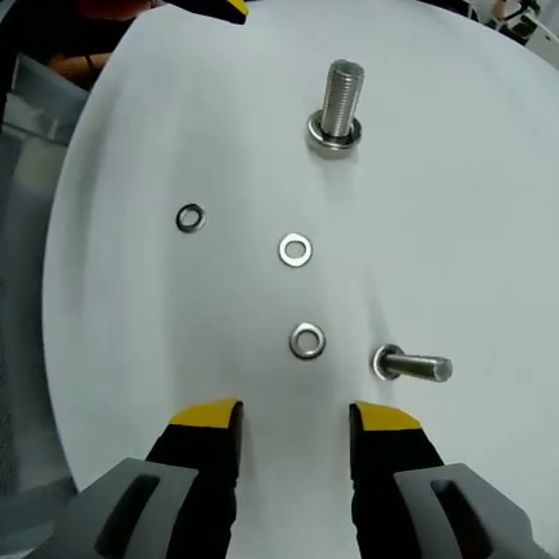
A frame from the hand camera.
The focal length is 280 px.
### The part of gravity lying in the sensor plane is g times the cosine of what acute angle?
77 degrees.

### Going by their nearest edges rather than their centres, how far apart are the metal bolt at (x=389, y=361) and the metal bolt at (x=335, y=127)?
0.12 m.

